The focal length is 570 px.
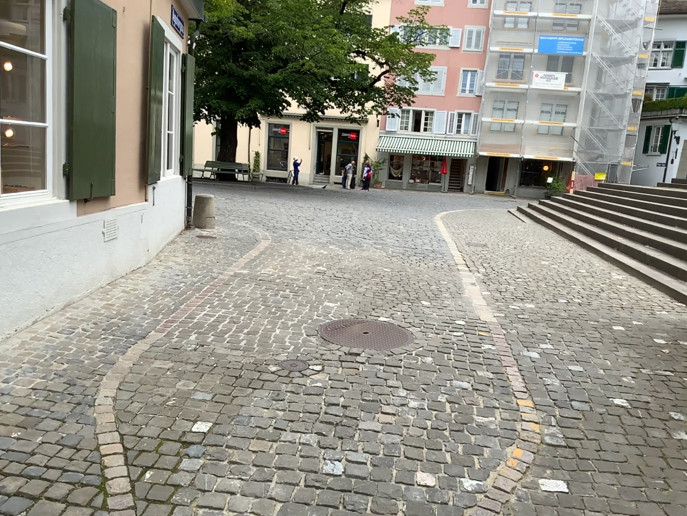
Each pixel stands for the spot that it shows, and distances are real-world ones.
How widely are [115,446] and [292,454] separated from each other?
0.78 meters

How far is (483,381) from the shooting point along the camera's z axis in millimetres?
3572

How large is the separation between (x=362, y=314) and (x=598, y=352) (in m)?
1.84

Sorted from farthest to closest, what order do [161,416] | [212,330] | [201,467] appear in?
[212,330]
[161,416]
[201,467]

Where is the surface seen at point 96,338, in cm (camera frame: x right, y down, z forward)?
(-156, 52, 369)

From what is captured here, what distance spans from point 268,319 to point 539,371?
201 cm

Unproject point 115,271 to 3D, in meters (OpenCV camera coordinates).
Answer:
(-1.89, 0.11, 4.84)

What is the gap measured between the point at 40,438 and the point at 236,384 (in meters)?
1.04

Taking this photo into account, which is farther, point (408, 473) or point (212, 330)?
point (212, 330)

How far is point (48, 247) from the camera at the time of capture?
386 cm

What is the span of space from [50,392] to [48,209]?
4.72ft

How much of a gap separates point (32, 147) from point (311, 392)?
8.42 feet

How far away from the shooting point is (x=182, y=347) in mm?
3736

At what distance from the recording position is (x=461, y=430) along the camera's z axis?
2.92m

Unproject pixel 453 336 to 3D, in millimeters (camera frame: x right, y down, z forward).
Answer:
(895, 601, 4430)

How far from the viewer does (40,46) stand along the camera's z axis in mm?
3881

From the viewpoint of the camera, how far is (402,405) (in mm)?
3143

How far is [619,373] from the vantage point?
388 cm

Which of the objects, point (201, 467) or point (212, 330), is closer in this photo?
point (201, 467)

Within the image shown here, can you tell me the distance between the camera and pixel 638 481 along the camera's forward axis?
256 centimetres

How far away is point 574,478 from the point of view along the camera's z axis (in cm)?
255

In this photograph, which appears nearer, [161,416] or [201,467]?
[201,467]

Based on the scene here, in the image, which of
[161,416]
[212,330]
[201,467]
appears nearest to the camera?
[201,467]
